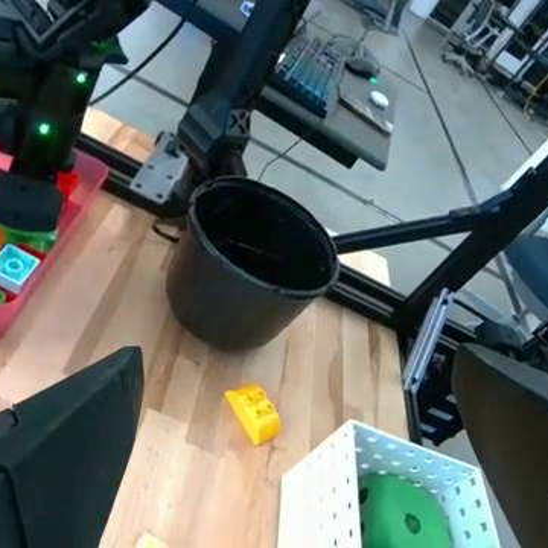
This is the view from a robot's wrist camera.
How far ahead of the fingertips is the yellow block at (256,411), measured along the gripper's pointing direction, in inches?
Estimated 13.0 in.
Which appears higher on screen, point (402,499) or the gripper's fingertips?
The gripper's fingertips are higher in the frame.
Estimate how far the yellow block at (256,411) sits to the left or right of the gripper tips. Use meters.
Close to 0.013 m left.
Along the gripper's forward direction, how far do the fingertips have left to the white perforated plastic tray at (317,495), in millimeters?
226 mm along the approach axis.
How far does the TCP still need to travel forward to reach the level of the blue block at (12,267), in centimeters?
Something like 31.5 cm.
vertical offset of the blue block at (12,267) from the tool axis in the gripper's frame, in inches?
Shift 3.3 in down.
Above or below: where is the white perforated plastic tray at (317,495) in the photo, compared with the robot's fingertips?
In the photo, the white perforated plastic tray at (317,495) is below the robot's fingertips.
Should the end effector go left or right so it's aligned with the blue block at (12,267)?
Left, as far as I can tell.
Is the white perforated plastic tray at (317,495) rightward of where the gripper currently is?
Yes.
